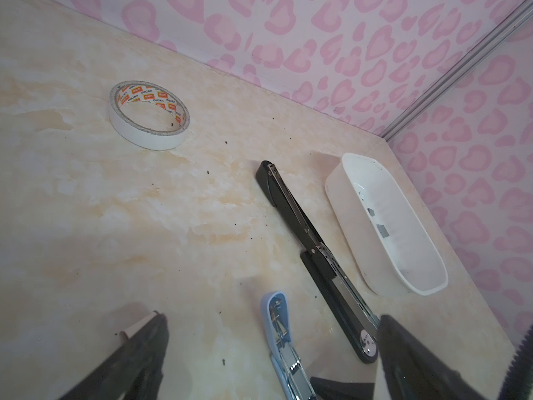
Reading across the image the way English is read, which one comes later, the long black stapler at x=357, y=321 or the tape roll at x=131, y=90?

the long black stapler

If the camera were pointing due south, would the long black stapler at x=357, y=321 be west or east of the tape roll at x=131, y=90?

west

